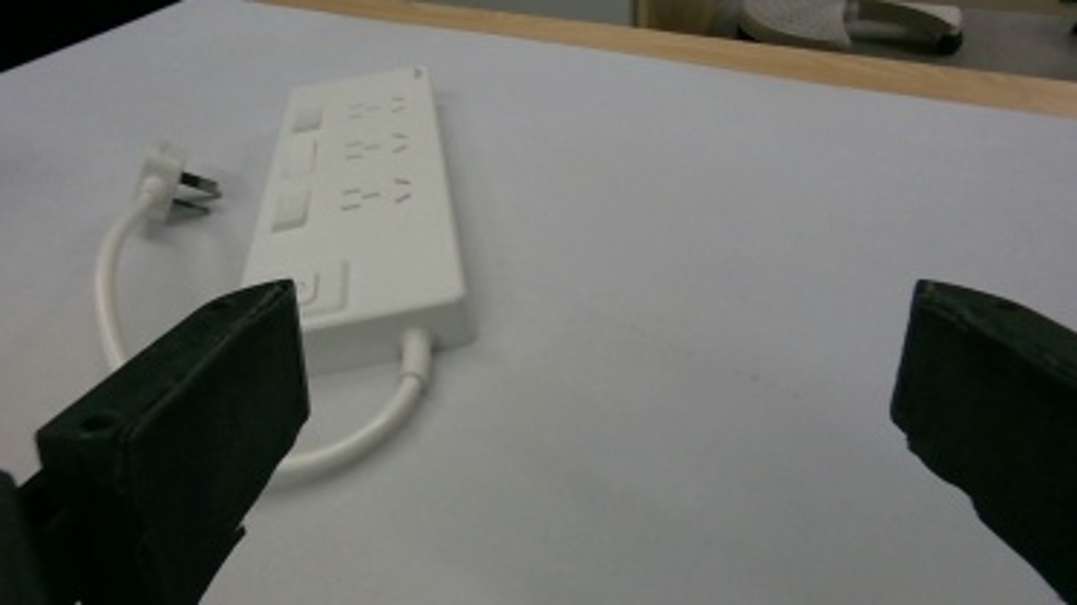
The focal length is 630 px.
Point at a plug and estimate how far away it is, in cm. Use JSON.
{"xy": [165, 177], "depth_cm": 30.2}
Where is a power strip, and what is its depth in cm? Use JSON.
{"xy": [355, 223], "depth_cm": 26.6}
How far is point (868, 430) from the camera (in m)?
0.198
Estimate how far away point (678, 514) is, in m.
0.183
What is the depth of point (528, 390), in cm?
22.2
